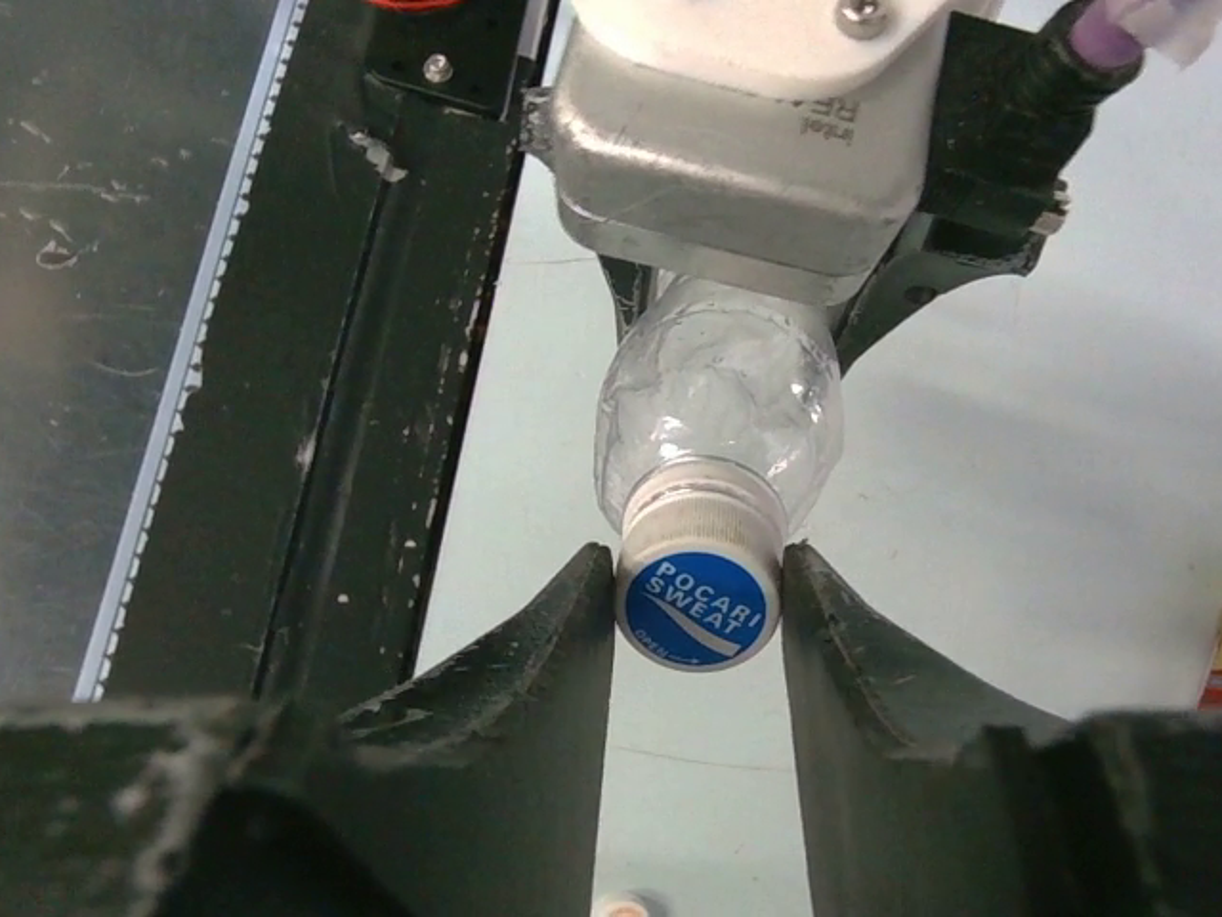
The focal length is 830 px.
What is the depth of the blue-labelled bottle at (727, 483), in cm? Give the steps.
Real size ≈ 4.9 cm
Edges: (596, 450), (811, 504)
Size in the image = √((811 - 596)² + (504 - 450)²) = 222 px
Depth = focal length × real size / size in the image = 830 × 4.9 / 222 = 18.3 cm
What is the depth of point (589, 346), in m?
0.437
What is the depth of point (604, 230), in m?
0.101
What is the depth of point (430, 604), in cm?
39.6
